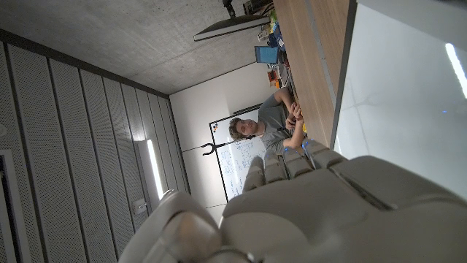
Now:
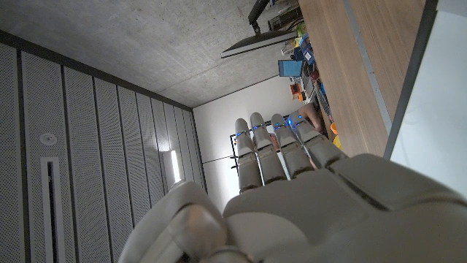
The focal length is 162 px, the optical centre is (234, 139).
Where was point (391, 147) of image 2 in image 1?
[336, 125]
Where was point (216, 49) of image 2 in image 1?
[191, 31]
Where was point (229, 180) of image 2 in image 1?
[210, 167]
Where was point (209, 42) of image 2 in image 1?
[183, 23]
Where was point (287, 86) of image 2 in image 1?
[265, 73]
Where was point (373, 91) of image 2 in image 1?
[325, 76]
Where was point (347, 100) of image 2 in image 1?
[308, 85]
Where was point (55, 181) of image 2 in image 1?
[9, 176]
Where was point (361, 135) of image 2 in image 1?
[319, 117]
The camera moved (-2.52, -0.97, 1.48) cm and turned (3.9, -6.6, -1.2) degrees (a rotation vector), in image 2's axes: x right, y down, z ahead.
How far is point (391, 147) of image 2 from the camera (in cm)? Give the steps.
Match in image 1: (336, 125)
Lens distortion: small
With the camera's turn undone = (336, 125) rotated by (-3.9, 6.6, 1.2) degrees = (364, 138)
Disparity in x = 364 − 391 = -27 px
Pixels from centre = 364 − 234 = 130 px
Depth = (focal length × move right − pixels from centre × move ahead) ÷ disparity = (162 × (-2.52) − 130 × 1.48) ÷ (-27) = (-408.24 − 192.4) ÷ (-27) = -600.64 ÷ (-27) = 22.2 cm
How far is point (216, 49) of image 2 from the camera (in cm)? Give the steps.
Match in image 1: (191, 31)
Lens distortion: small, but non-square pixels can throw off triangulation
Depth ≈ 142.9 cm
